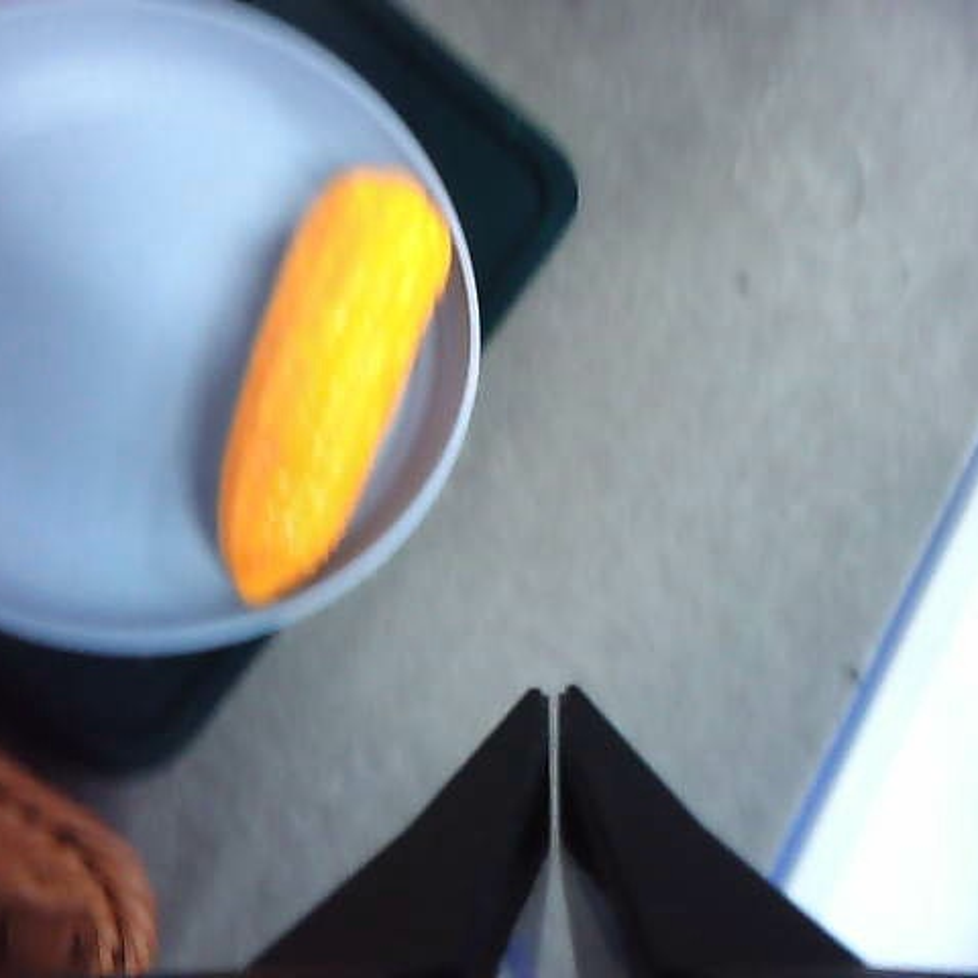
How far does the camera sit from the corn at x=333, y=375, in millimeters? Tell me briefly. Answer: The corn at x=333, y=375 has a depth from the camera of 275 mm.
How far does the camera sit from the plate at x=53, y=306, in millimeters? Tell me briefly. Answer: The plate at x=53, y=306 has a depth from the camera of 304 mm.
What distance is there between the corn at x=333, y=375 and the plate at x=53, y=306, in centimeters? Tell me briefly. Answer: The plate at x=53, y=306 lies at a distance from the corn at x=333, y=375 of about 10.5 cm.
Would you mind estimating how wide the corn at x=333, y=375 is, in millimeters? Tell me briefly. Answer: To fit around the corn at x=333, y=375, the fingers should spread 48 mm.
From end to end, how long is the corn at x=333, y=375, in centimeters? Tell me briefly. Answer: The estimate for the length of the corn at x=333, y=375 is 14.5 cm.
